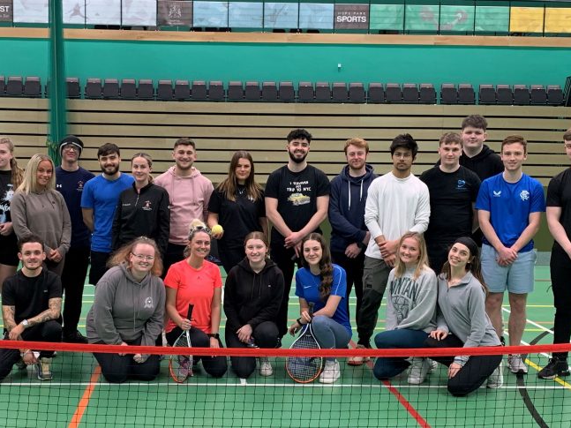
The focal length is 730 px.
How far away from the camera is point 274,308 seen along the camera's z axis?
19.5 feet

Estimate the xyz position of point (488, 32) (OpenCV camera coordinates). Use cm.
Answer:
(554, -500, 2054)

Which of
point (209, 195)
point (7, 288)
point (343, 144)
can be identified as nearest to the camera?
point (7, 288)

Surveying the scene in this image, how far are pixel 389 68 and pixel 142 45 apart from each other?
6.83 m

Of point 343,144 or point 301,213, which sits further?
point 343,144

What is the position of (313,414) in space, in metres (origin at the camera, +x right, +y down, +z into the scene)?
(0.18, 1.35, 4.94)

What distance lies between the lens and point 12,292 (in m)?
5.44

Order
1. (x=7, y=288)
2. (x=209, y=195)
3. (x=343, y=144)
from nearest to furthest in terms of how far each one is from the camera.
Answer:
(x=7, y=288) → (x=209, y=195) → (x=343, y=144)

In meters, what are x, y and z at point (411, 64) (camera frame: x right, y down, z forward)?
(3.45, -4.12, 20.46)

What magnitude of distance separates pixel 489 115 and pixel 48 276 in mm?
16636

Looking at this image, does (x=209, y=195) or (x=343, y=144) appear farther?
(x=343, y=144)

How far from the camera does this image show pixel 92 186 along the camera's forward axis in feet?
20.5

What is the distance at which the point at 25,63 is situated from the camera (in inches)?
749

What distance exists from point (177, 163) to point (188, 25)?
13.8m

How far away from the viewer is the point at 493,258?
230 inches

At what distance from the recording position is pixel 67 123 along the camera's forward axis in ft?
60.3

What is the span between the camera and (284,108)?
64.2 ft

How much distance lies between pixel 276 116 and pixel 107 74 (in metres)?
4.73

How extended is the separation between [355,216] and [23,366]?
3.03 meters

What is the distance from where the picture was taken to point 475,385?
5.41m

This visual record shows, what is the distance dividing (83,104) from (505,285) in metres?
15.0

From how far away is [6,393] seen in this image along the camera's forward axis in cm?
518

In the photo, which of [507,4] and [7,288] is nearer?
[7,288]
